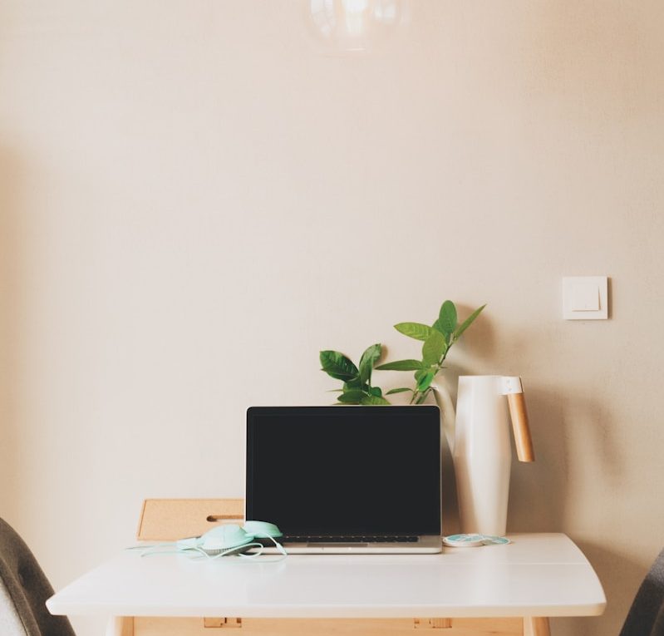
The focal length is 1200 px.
narrower than 0.4 meters, the laptop at pixel (346, 477)? Return a boolean.

True

